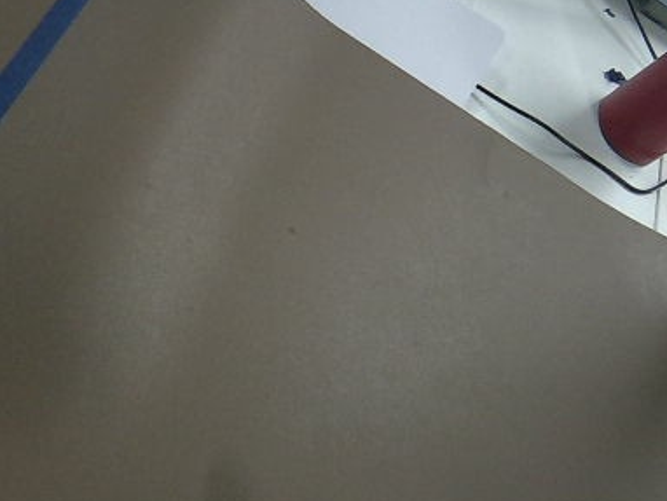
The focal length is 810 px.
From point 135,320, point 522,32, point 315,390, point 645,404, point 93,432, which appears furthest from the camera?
point 522,32

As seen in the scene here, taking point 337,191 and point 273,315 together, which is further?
point 337,191

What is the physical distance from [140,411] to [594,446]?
0.206 m

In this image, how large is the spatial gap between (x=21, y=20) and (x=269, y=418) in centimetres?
18.0

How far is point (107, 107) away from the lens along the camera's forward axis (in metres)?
0.316

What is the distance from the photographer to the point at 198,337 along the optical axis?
29.6cm

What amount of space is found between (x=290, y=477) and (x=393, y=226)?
12.3 centimetres

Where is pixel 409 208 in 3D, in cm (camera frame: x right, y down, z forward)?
(3.5, -1.9, 37.0)

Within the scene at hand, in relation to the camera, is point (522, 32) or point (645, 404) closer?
point (645, 404)

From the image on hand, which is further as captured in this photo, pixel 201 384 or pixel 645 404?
pixel 645 404

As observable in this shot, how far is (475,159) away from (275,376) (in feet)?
0.537

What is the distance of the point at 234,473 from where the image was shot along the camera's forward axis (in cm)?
28.2

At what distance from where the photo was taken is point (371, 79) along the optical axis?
1.283 ft

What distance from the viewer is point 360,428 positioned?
313 mm

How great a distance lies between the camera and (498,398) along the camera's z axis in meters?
0.350

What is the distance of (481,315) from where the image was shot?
1.196 feet

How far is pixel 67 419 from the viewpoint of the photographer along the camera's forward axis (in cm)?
26.3

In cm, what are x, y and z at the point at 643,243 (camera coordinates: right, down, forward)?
(16.6, -0.4, 43.6)

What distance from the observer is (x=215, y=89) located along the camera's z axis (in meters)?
0.345

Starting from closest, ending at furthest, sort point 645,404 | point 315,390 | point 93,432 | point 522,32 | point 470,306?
point 93,432, point 315,390, point 470,306, point 645,404, point 522,32

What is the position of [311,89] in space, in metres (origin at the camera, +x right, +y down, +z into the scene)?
(-0.010, -0.073, 0.370)

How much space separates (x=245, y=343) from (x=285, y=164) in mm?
84
